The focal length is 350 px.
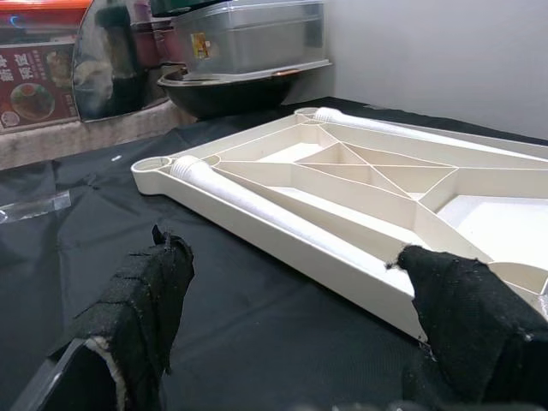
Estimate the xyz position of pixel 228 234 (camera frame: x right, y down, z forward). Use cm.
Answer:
(-4.9, 2.8, 34.7)

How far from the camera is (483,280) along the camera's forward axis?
7.4 centimetres

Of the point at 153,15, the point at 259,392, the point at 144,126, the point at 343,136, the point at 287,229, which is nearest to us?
the point at 259,392

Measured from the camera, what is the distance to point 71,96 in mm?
824

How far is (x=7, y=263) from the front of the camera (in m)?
0.321

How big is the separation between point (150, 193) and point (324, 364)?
0.315m

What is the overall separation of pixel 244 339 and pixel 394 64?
631mm

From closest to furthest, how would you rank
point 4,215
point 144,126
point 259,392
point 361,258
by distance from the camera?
point 259,392
point 361,258
point 4,215
point 144,126

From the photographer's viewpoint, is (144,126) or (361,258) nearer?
(361,258)

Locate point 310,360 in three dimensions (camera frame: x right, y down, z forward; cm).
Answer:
(2.0, 9.4, 21.1)

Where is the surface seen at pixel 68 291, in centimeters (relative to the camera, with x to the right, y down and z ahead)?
(-16.9, 7.0, 28.1)

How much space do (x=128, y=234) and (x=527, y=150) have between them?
1.490ft

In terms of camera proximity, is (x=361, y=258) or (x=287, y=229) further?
(x=287, y=229)

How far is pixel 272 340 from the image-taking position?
0.744 feet

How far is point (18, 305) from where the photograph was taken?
0.270 meters

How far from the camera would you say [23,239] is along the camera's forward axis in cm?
35.8

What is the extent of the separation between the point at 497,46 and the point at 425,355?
610mm

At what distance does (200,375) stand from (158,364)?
0.146 metres

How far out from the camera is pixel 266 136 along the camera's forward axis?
52.8 centimetres

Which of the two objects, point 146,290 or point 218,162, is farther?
point 218,162

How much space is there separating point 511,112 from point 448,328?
598 mm

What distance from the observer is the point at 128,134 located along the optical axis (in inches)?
35.09

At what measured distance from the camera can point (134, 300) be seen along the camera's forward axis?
68 millimetres
